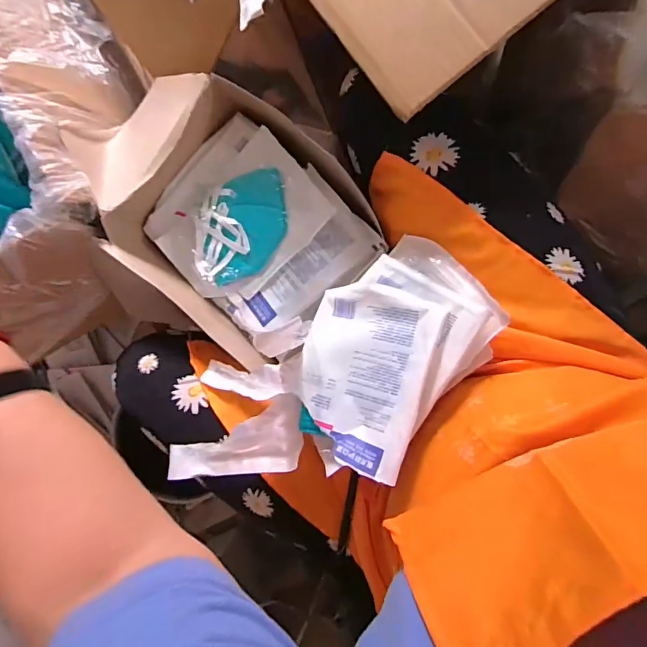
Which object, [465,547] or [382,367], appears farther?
[382,367]

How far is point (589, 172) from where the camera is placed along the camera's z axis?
0.421 metres

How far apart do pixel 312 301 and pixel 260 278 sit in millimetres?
70

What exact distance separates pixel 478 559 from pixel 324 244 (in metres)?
0.336

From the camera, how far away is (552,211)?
1.338 ft

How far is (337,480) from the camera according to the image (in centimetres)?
42.8

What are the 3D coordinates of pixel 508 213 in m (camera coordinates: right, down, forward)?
(0.207, -0.122, 0.475)

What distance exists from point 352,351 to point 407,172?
0.180m

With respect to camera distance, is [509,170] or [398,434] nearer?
[398,434]

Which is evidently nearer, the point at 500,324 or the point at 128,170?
the point at 500,324

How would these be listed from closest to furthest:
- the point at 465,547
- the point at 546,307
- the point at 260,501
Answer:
the point at 465,547 → the point at 546,307 → the point at 260,501

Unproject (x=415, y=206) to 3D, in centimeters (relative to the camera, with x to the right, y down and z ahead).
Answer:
(8.9, -11.4, 41.6)

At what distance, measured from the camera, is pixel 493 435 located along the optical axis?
1.074 feet

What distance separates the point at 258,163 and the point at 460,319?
283 millimetres

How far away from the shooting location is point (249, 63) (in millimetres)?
939

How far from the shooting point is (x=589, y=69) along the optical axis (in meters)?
0.366

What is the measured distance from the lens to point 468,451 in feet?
1.102

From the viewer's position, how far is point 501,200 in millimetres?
472

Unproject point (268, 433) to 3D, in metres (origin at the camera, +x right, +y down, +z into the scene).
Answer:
(-0.052, 0.105, 0.413)

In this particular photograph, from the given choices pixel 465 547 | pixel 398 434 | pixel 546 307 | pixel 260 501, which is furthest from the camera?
pixel 260 501

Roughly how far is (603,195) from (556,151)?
73 mm

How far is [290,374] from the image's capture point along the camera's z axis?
0.432m

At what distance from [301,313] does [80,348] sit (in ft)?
2.422
